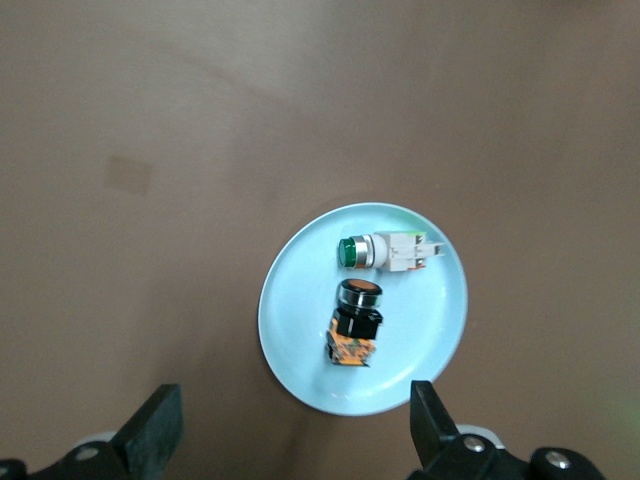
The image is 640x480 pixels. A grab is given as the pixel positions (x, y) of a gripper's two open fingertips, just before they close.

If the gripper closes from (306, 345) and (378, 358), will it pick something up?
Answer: Yes

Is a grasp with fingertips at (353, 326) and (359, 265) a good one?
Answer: No

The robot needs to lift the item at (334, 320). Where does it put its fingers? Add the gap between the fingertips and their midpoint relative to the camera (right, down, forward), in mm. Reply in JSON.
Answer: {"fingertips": [[314, 314], [387, 327]], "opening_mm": 67, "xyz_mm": [24, 65, 330]}

